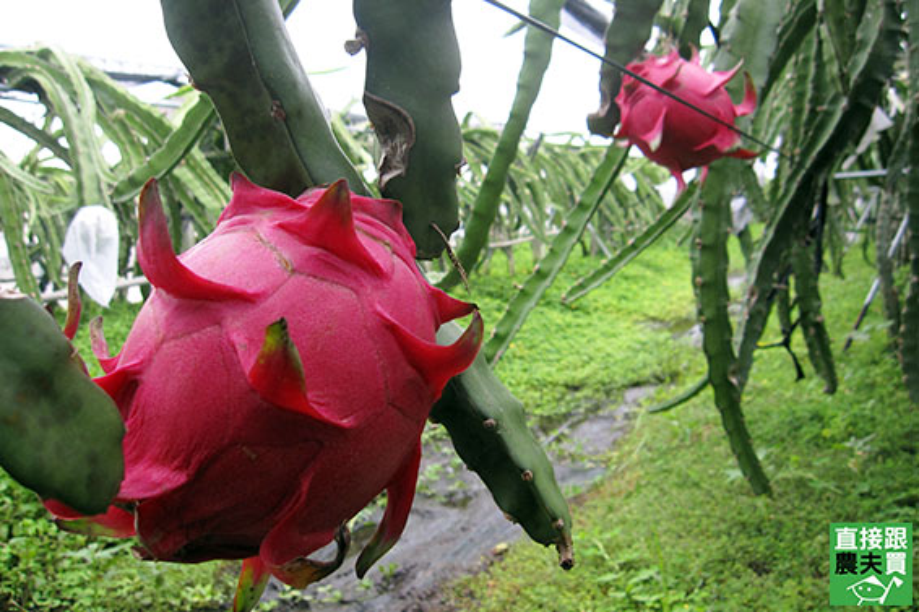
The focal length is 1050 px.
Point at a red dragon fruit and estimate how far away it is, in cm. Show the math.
Pixel: (275, 383)
Endpoints: (194, 559), (362, 198)
Size in the image = √((362 - 194)² + (559 - 198)²) = 398 px
Actual size ≈ 12.0 cm
Distance = focal length · actual size / size in the image = 1050 · 12.0 / 398 = 31.7 cm
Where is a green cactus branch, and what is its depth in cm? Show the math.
Pixel: (721, 317)
Endpoints: (711, 164), (754, 492)
Size in the image = √((754 - 711)² + (492 - 164)²) = 331 px
Actual size ≈ 25.8 cm
Distance = focal length · actual size / size in the image = 1050 · 25.8 / 331 = 81.8 cm
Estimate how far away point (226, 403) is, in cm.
30.6
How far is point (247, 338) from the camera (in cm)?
31.0
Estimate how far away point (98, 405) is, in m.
0.29
